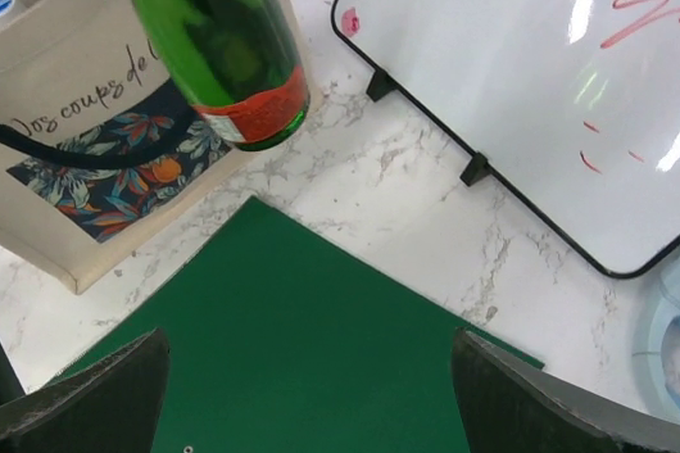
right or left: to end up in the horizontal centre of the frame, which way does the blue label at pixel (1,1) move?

right

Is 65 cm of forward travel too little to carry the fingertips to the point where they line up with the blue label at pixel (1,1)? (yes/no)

no

